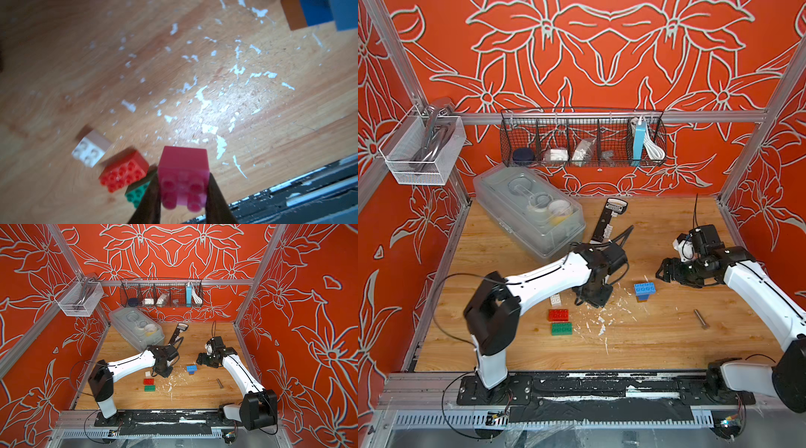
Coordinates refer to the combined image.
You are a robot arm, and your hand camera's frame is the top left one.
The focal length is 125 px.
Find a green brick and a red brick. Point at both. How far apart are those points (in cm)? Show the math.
Green brick: at (137, 193), depth ≈ 18.8 cm
Red brick: at (124, 172), depth ≈ 17.3 cm
Offset in the image plane ≈ 3.9 cm
Depth offset = 18.8 − 17.3 = 1.5 cm
Straight-line distance = √(offset in the image plane² + depth offset²) = √(3.9² + 1.5²) = 4.2 cm
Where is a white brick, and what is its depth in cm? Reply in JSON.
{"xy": [88, 151], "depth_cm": 16.2}
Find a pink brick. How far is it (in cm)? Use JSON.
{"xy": [183, 174], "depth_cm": 8.1}
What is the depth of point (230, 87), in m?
0.156
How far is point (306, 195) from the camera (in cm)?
22.1
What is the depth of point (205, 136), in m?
0.179
